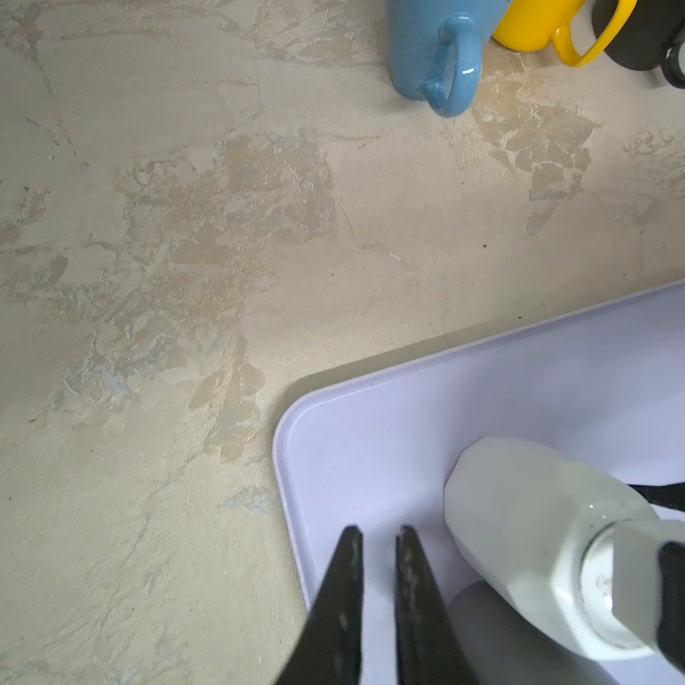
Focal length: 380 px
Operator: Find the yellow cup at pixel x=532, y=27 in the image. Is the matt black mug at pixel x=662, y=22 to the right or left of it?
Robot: right
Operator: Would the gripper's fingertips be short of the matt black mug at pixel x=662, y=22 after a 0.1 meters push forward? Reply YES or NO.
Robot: YES
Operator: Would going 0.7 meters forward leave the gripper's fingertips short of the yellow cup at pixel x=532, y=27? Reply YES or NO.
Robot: NO
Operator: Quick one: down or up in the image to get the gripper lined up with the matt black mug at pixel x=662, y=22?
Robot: up
